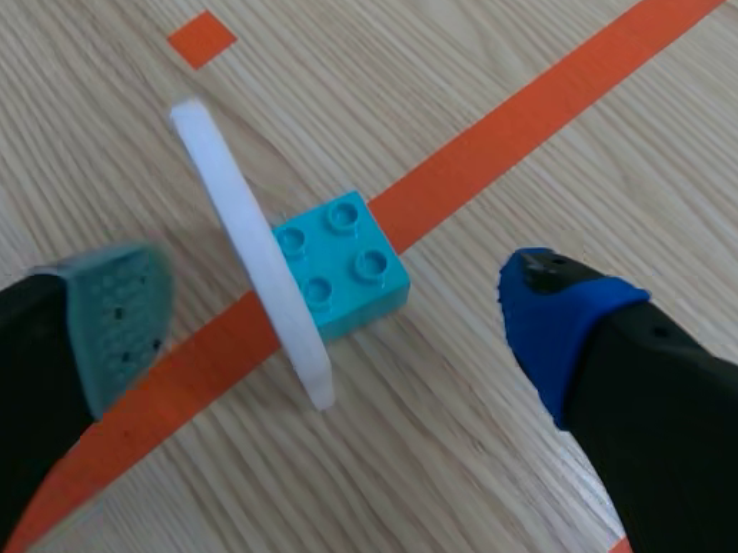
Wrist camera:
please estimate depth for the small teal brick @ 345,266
14.9 cm
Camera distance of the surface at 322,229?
15.2 cm
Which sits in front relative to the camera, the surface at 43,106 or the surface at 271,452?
The surface at 271,452
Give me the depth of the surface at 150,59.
20.2 cm
